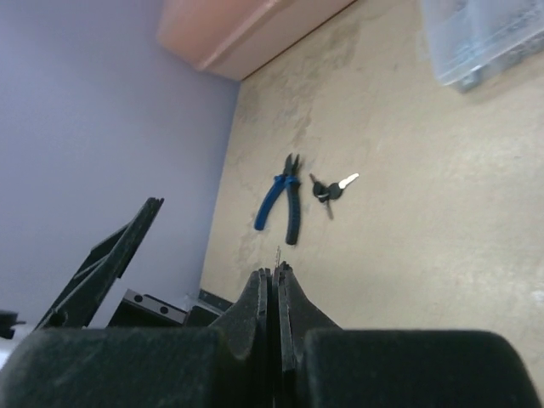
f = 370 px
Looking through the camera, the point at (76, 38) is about 732 mm away.
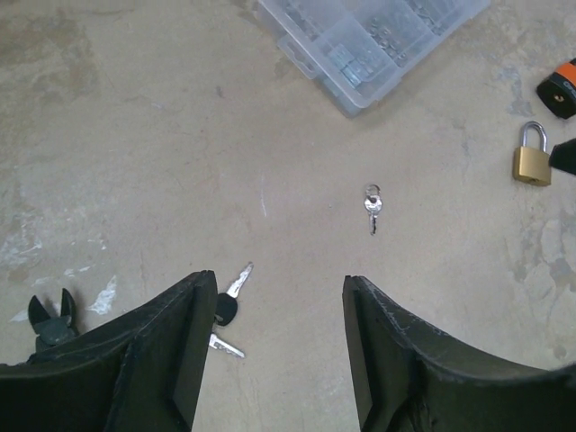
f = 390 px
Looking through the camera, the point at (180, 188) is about 315 mm away.
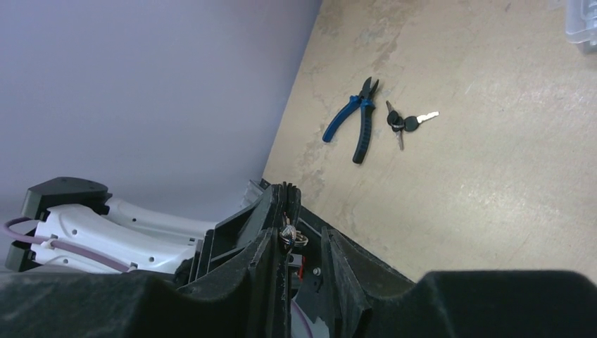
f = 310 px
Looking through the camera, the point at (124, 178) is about 671 mm away.
